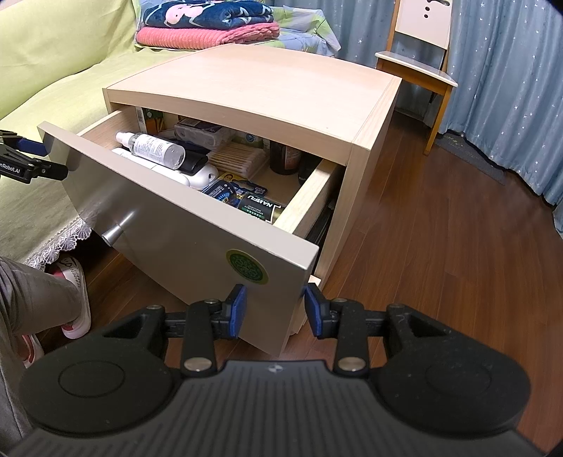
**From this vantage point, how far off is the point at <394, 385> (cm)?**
I'd say 4.8 centimeters.

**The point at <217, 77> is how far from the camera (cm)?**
About 30.7 centimeters from the camera.

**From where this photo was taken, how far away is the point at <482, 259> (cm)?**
About 71.9 centimeters.

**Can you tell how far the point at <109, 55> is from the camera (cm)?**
81.5 centimeters or so.

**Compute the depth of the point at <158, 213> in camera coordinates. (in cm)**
Estimated at 15.2 centimeters.

